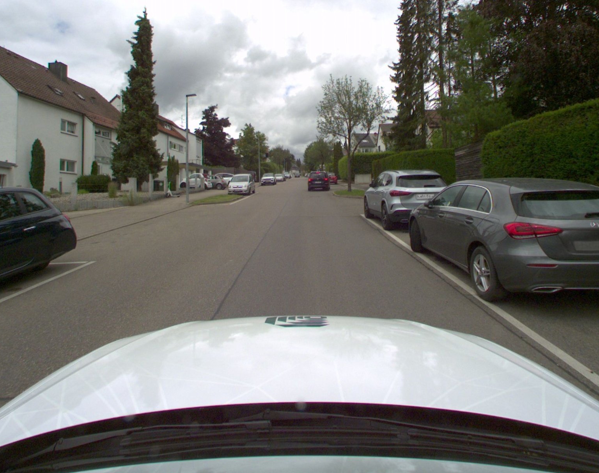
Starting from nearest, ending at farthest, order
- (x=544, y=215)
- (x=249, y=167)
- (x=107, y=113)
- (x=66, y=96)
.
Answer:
(x=544, y=215) → (x=66, y=96) → (x=107, y=113) → (x=249, y=167)

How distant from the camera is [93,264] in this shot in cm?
707

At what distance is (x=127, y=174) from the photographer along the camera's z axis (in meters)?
24.0

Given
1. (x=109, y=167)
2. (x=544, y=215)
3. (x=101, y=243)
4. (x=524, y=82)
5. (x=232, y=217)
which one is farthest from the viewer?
(x=109, y=167)

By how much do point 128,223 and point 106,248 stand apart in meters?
4.78

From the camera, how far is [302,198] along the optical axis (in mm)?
22790

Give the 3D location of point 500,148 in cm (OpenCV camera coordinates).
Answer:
(564, -244, 1046)

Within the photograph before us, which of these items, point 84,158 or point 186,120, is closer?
point 186,120

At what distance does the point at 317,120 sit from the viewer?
25316 millimetres

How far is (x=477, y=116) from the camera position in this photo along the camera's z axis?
19.7 meters

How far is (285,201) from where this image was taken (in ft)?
66.9

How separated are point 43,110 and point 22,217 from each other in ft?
74.2

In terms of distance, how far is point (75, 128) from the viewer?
2626 cm

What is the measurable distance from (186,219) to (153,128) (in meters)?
14.9

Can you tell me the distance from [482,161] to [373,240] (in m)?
5.33

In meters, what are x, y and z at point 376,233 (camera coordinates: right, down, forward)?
(1.91, -0.10, 9.59)

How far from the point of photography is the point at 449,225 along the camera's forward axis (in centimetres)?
564

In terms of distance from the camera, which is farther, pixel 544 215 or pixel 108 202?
pixel 108 202

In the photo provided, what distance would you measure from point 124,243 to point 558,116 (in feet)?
34.0

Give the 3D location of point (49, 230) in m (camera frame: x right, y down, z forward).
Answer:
(-4.08, -0.10, 6.17)

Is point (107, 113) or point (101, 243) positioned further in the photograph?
point (107, 113)

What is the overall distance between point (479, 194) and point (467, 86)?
18.2m

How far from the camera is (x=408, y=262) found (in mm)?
6659
